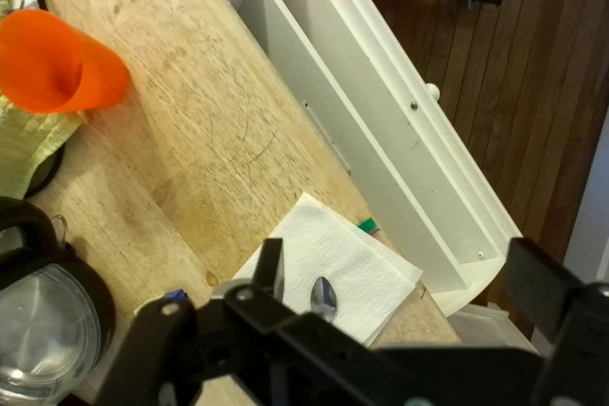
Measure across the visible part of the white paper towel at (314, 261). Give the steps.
Real size ≈ 14.3 cm
Opposite edges: (271, 232), (392, 314)
Size in pixels = √((392 - 271)² + (314 - 232)²) = 146 px
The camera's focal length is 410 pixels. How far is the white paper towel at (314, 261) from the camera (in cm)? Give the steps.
Distance = focal length · real size / size in pixels = 410 · 14.3 / 146 = 40.2 cm
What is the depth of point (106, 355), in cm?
44.9
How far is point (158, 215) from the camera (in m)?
0.419
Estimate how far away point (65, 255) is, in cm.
40.7
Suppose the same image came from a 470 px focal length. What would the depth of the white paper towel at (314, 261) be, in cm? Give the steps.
Distance = focal length · real size / size in pixels = 470 · 14.3 / 146 = 46.0 cm
